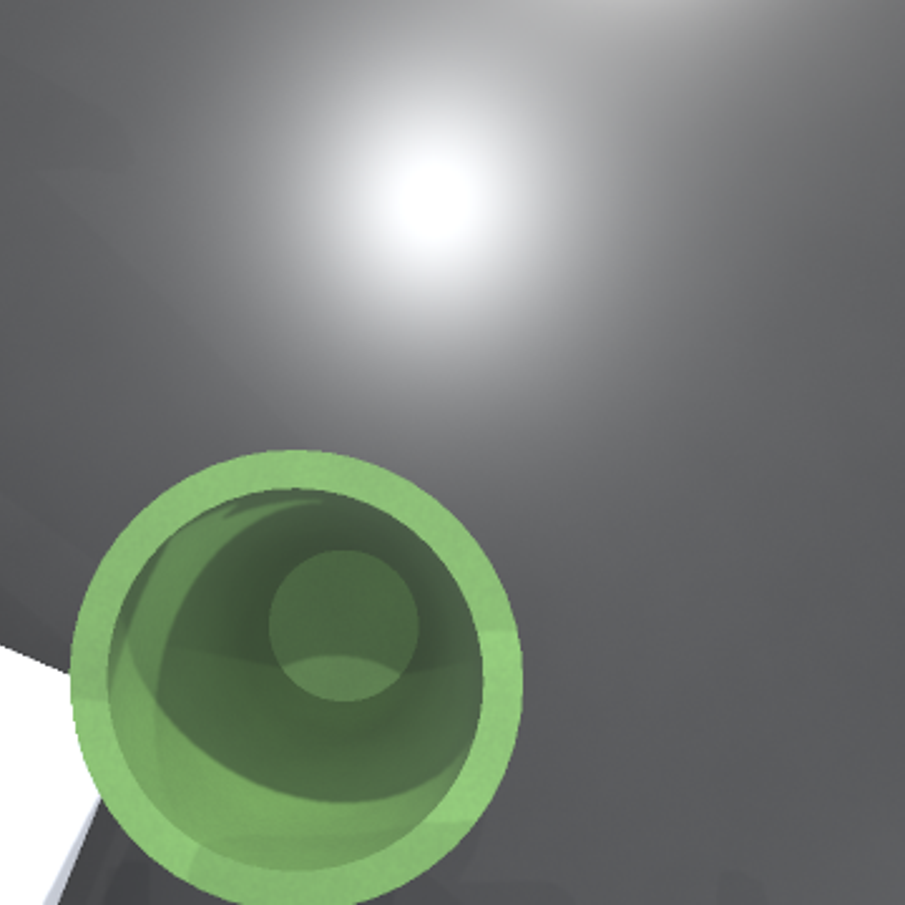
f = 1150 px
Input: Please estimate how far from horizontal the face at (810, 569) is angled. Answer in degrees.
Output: 0 deg
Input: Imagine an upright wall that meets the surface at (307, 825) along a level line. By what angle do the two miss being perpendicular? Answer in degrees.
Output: 86 deg
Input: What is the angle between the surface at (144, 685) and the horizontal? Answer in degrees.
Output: 86 deg
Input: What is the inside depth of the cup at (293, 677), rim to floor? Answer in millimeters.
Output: 83 mm
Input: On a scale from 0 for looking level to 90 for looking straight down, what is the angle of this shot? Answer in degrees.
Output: 86 deg
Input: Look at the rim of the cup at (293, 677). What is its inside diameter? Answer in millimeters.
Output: 46 mm
